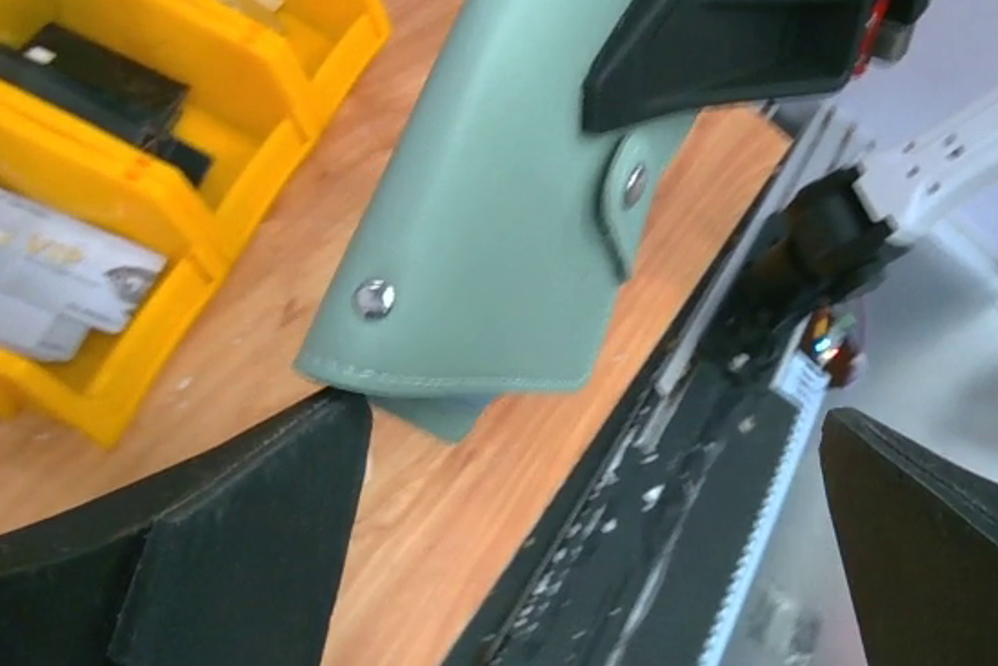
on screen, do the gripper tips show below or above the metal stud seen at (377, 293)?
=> Below
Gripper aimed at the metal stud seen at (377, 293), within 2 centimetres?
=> No
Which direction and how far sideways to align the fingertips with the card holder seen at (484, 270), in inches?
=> Left: 0.8 inches
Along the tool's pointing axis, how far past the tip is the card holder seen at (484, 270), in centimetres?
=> 1.8 centimetres
